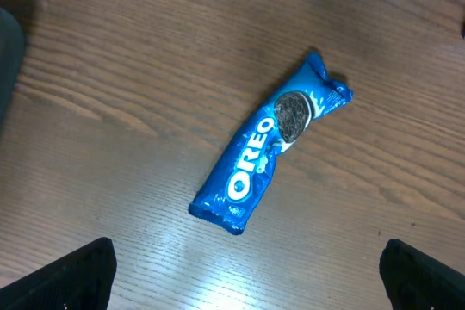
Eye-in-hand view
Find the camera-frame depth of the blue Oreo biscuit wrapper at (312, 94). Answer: 10.3 inches.
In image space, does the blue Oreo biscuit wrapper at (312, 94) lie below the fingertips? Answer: No.
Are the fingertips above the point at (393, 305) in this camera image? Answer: Yes.
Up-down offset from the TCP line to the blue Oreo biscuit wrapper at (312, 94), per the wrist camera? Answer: 0.4 inches up.
